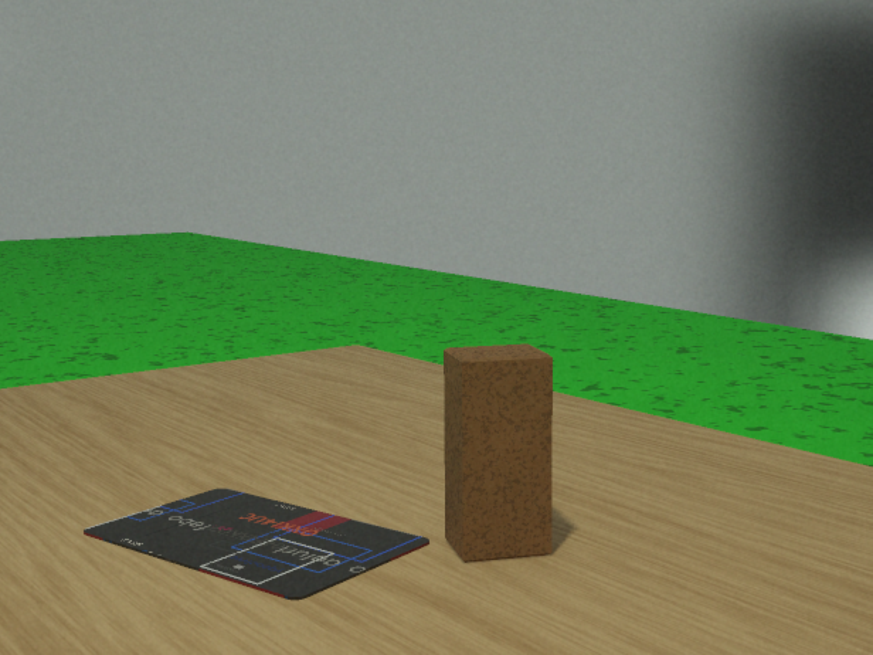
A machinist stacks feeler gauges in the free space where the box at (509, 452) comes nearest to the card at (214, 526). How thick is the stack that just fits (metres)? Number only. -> 0.005
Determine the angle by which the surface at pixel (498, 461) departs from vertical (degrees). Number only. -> 0
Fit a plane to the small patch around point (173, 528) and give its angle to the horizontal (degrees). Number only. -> 0
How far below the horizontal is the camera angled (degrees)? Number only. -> 9
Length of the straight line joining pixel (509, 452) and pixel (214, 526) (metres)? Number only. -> 0.091
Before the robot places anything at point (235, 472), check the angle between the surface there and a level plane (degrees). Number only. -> 0
